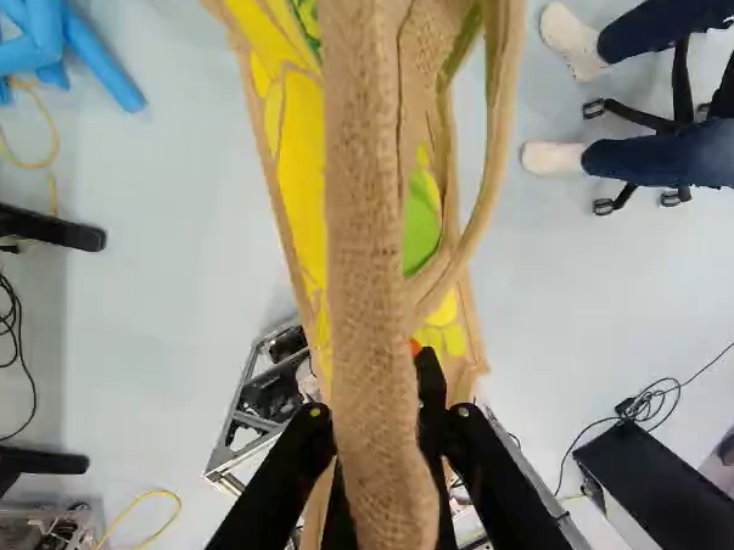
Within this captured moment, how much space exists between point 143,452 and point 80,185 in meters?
0.978

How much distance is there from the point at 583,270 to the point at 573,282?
0.069 metres

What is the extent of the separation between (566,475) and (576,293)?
51.73 inches

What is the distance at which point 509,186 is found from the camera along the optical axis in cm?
107.5

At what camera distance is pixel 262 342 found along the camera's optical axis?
1.003 metres

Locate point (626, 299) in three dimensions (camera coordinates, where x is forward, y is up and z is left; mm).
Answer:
(1357, -124, -1308)

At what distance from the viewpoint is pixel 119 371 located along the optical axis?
1.019 m

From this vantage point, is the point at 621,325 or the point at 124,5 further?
the point at 621,325

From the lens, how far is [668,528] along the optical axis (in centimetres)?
114.4

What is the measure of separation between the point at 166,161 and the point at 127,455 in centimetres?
111.0

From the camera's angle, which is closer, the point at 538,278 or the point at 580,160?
the point at 580,160

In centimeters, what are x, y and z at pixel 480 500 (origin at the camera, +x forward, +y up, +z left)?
(9.7, -8.1, -4.0)

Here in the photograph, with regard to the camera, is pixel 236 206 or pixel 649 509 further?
pixel 649 509

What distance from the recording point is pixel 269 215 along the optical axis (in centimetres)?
95.8

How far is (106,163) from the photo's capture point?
844 millimetres

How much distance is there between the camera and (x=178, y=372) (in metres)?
1.056

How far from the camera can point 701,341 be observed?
1.570m
